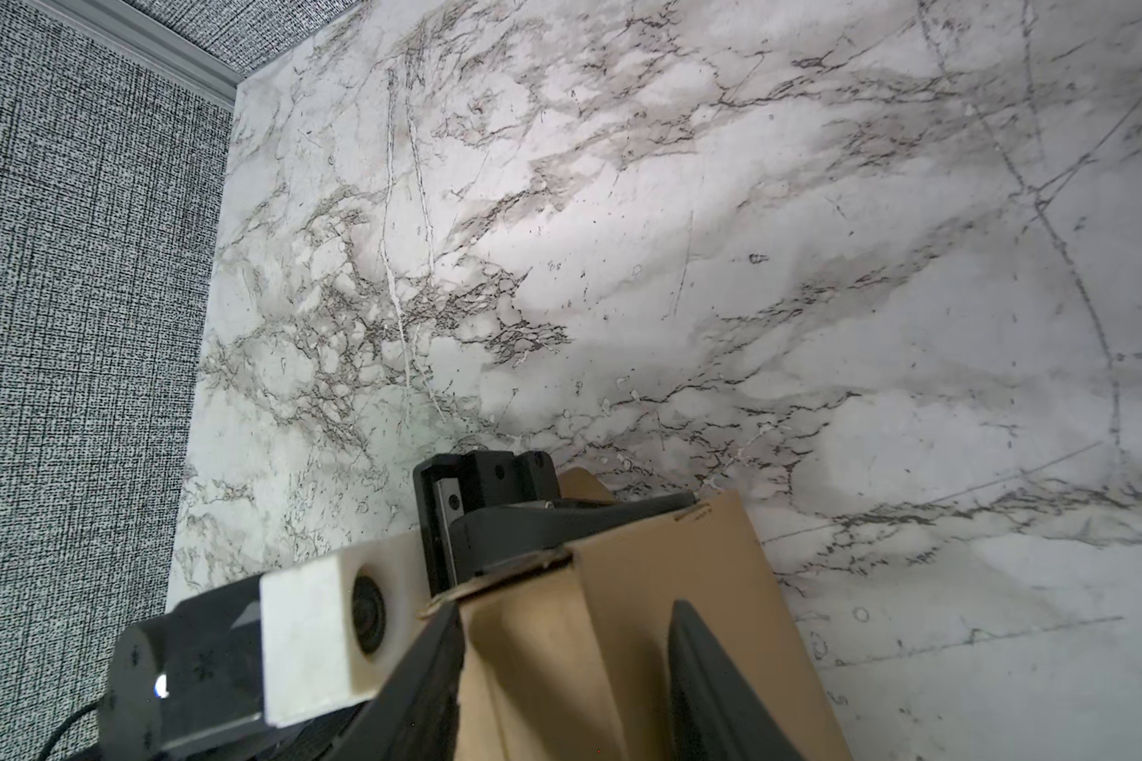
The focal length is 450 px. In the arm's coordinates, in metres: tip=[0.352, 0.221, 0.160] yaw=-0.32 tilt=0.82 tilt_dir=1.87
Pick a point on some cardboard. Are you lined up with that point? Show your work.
Cardboard: pixel (565, 675)
Going straight down, the gripper lands at: (572, 634)
Gap right in the image ≈ 0.003 m
Gap up in the image ≈ -0.004 m
Image right, in the arm's axes = (cos(yaw), sin(yaw)) = (cos(-0.32), sin(-0.32)) = (0.949, -0.315)
Image up, in the arm's axes = (-sin(yaw), cos(yaw)) = (0.315, 0.949)
Move = gap right × image right + gap up × image up = 0.003 × (0.949, -0.315) + (-0.004) × (0.315, 0.949) = (0.002, -0.005) m
Goal = tip + move = (0.352, 0.221) + (0.002, -0.005) = (0.354, 0.216) m
Distance to move = √(0.002² + (-0.005)²) = 0.005 m
Lined up (within 0.02 m)? 0.005 < 0.02, so yes
